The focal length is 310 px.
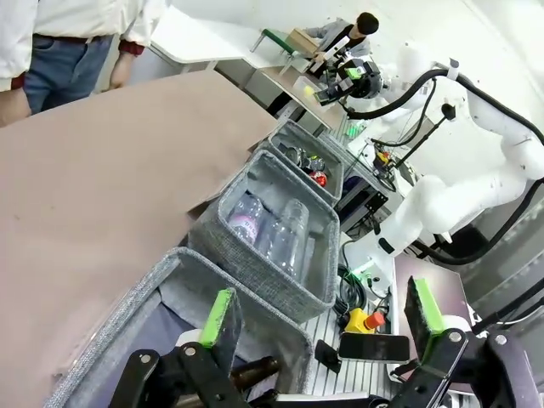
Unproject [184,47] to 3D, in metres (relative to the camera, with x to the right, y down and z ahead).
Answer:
(-0.333, -0.616, 1.032)

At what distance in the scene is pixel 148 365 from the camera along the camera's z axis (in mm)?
87

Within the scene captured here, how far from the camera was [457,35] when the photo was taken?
2448 mm

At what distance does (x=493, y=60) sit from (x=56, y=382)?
12.523ft

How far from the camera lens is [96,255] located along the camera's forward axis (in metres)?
0.353

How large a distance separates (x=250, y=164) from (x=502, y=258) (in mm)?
3274

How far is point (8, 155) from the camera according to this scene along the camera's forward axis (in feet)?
1.091

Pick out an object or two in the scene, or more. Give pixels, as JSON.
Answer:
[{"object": "bottle bin", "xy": [128, 327]}]

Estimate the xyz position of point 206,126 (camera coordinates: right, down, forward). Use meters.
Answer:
(-0.162, -0.204, 0.734)

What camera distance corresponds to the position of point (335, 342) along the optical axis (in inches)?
28.29

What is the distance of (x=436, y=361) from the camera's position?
75 mm

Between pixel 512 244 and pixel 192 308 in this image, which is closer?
pixel 192 308

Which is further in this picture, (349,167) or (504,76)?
(504,76)

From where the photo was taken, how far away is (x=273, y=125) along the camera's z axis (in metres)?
0.995

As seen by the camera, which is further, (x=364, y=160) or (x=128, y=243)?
(x=364, y=160)

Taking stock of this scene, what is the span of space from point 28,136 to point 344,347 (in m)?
0.737

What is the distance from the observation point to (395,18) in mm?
2617

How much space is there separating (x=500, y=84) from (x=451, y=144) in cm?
94.3
